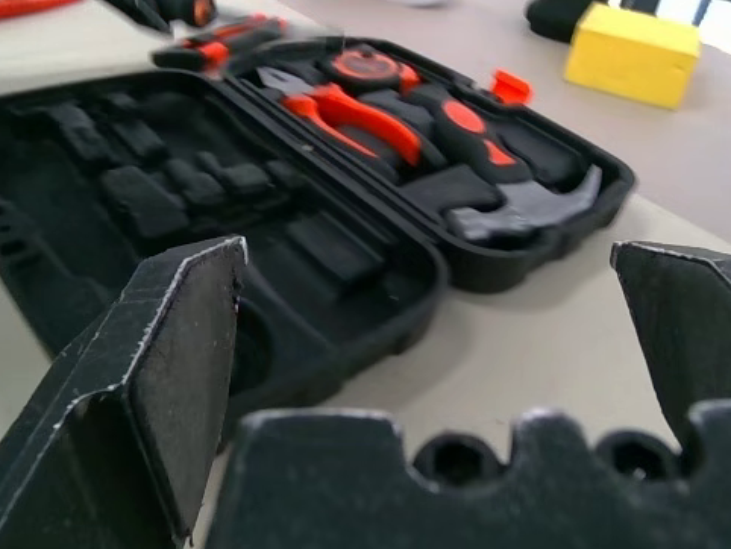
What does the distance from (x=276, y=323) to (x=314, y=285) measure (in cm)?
3.9

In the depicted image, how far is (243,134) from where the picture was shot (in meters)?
0.323

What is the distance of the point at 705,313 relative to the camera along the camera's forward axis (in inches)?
2.95

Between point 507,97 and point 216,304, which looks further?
point 507,97

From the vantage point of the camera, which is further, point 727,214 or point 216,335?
point 727,214

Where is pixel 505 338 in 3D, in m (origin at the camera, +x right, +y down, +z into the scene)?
(0.059, 0.026, 0.250)

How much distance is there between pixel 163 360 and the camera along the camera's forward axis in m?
0.068

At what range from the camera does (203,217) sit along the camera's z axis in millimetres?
271

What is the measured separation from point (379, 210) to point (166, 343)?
0.201 metres

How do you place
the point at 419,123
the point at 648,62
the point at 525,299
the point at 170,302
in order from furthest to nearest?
the point at 648,62
the point at 419,123
the point at 525,299
the point at 170,302

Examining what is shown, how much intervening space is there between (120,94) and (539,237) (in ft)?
0.797

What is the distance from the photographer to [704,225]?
336mm

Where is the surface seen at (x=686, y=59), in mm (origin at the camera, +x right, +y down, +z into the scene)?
(251, -168, 447)

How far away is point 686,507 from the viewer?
0.043 m

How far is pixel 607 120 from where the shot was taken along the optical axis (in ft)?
1.441

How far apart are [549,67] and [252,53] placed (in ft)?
0.894

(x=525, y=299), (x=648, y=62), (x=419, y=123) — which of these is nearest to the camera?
(x=525, y=299)

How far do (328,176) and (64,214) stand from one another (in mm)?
119

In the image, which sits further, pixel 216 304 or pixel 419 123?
pixel 419 123

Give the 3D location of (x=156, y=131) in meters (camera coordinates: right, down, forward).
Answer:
(-0.114, -0.079, 0.330)

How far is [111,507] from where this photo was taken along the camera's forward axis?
0.064 m

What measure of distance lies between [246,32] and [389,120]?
0.706 feet

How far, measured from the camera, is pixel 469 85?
39.0 cm
